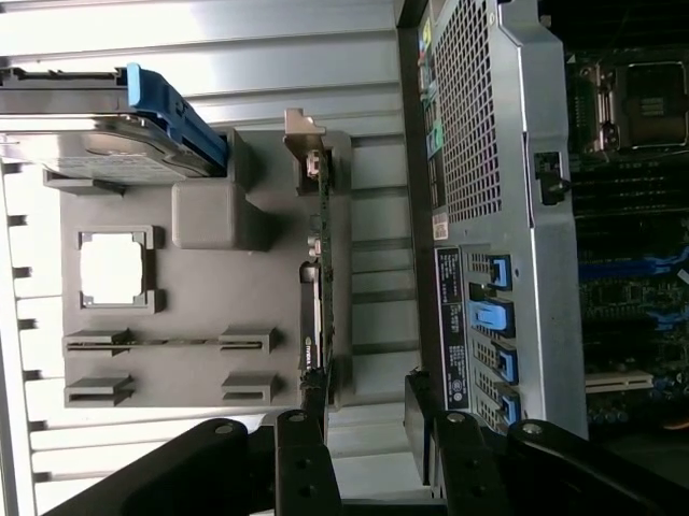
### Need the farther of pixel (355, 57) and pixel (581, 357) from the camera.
pixel (355, 57)

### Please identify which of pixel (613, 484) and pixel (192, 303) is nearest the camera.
pixel (613, 484)

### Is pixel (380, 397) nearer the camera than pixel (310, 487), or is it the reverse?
pixel (310, 487)

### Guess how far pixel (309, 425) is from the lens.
4.0 inches

